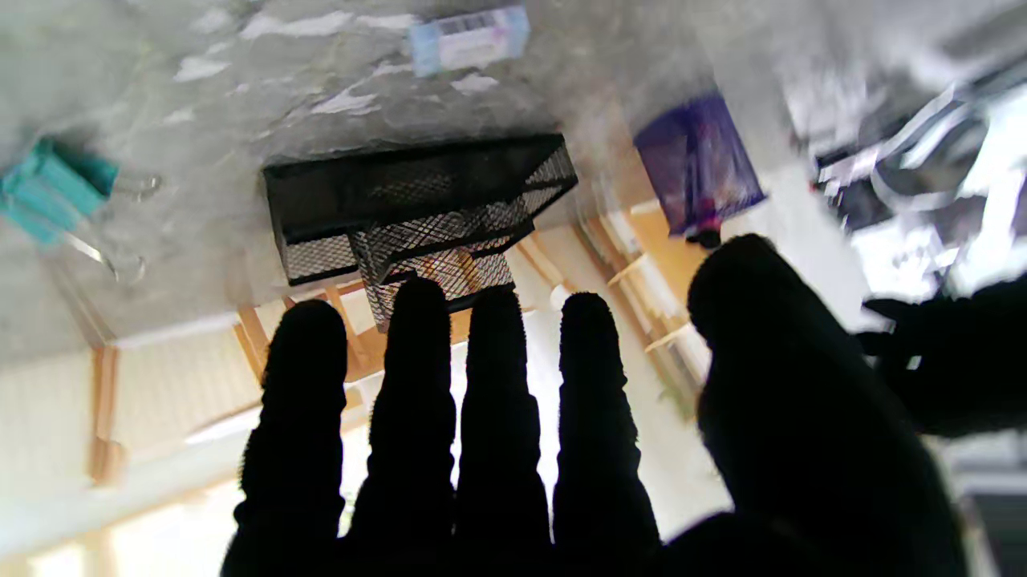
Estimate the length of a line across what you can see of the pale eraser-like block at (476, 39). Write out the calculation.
Real span: about 5.6 cm
Edges: (410, 53), (529, 29)
Span in the image = sqrt((529 - 410)^2 + (53 - 29)^2) = 121 px
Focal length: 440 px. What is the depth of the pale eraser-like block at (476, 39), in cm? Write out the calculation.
Distance = focal length * real span / span in the image = 440 * 5.6 / 121 = 20.4 cm
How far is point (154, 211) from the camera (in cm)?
24.0
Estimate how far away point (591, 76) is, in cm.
26.2
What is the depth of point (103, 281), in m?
0.302
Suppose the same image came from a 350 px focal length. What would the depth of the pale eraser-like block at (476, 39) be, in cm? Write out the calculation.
Distance = focal length * real span / span in the image = 350 * 5.6 / 121 = 16.2 cm
